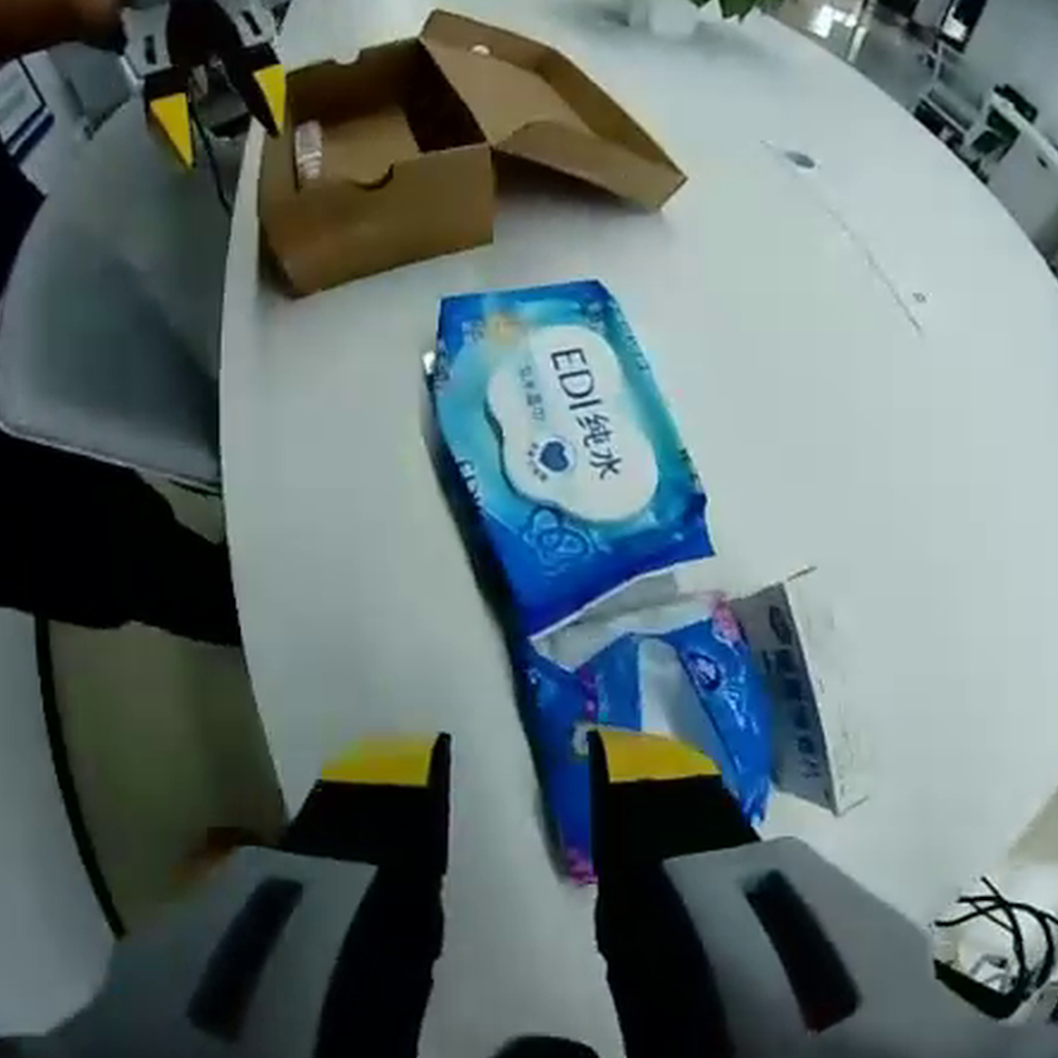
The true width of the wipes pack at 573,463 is 112 mm.
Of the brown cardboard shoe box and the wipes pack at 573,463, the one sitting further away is the brown cardboard shoe box.
